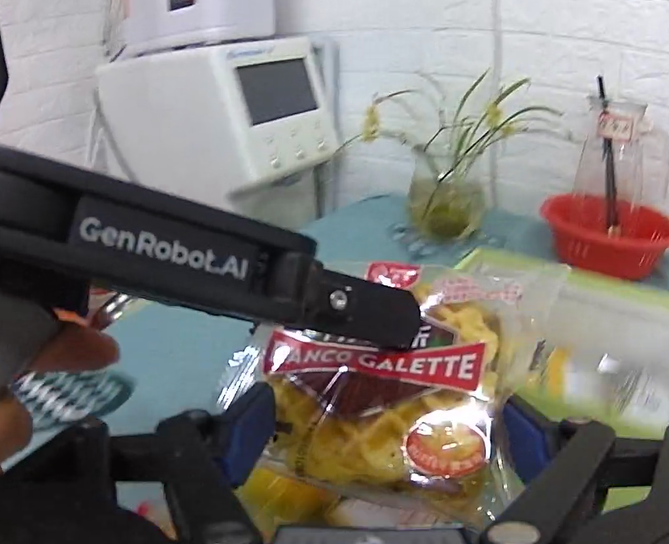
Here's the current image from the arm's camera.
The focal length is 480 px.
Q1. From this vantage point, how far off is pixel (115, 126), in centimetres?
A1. Approximately 87.9cm

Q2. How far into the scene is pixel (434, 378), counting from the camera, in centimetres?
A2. Approximately 13.1cm

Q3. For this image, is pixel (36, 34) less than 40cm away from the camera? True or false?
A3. False

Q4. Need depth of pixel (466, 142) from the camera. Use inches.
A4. Approximately 24.2in

